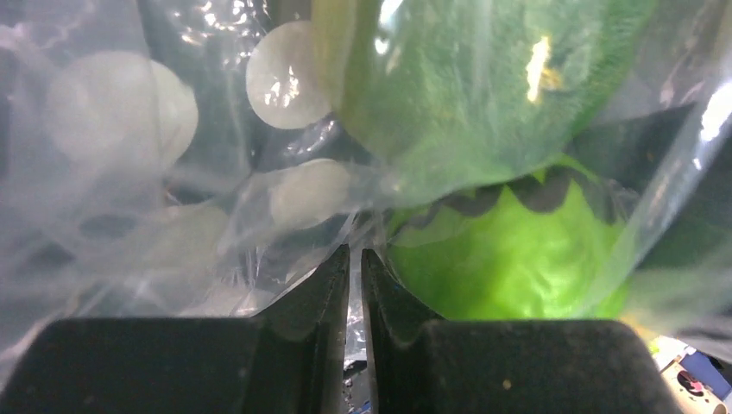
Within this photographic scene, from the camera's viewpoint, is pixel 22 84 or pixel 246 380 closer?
pixel 246 380

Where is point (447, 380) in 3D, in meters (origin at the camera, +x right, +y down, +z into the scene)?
(0.008, 0.015, 0.033)

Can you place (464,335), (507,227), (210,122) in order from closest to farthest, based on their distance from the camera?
(464,335), (210,122), (507,227)

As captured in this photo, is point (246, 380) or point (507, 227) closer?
point (246, 380)

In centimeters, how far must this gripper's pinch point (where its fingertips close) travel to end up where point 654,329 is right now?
13.4

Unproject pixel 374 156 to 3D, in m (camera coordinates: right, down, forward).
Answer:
(0.005, -0.018, 0.127)

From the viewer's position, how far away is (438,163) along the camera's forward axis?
5.39 inches

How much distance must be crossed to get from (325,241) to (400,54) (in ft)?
0.229

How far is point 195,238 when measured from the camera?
110 mm

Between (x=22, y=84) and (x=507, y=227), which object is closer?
(x=22, y=84)

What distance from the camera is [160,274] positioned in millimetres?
112

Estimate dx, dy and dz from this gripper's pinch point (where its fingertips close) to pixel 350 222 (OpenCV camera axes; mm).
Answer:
(-1, -13, -10)

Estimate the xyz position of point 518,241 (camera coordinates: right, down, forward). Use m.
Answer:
(0.051, 0.010, 0.119)

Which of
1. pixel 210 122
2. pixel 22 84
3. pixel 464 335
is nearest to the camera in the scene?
pixel 464 335

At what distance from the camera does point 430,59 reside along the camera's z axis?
11.5cm

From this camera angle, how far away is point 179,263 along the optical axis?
4.43 inches

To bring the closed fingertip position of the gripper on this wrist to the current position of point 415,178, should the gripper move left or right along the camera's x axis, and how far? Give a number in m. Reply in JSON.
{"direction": "right", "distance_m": 0.023}

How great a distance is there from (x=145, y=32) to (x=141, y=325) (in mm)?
70

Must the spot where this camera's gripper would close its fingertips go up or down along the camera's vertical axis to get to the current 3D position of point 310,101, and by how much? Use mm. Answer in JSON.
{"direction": "up", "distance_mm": 49}

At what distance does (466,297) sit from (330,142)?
64 mm

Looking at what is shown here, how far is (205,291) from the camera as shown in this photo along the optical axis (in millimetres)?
125

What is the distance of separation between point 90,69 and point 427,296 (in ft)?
0.348

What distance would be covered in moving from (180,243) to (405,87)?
0.270ft

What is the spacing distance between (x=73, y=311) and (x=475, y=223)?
123mm

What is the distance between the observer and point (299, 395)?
0.184 ft

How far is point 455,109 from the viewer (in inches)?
5.01

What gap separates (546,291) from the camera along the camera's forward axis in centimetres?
11.6
